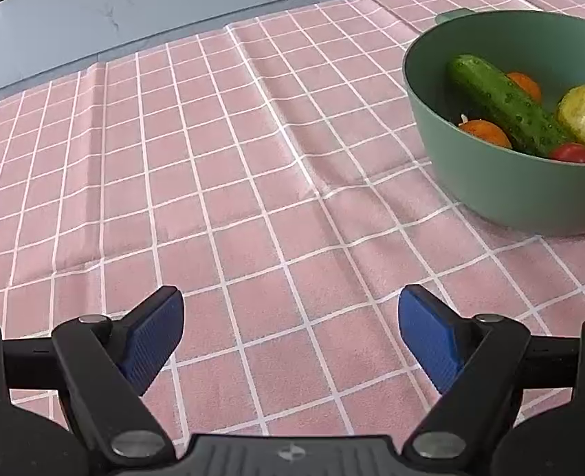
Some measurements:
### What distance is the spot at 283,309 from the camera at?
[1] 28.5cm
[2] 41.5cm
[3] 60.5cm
1

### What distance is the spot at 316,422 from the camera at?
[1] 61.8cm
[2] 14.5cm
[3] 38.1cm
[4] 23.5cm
4

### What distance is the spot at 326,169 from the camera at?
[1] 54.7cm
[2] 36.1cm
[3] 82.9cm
2

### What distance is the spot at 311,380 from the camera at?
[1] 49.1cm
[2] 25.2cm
2

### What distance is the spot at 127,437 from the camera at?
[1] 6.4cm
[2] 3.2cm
1

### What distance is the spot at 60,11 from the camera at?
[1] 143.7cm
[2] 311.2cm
1

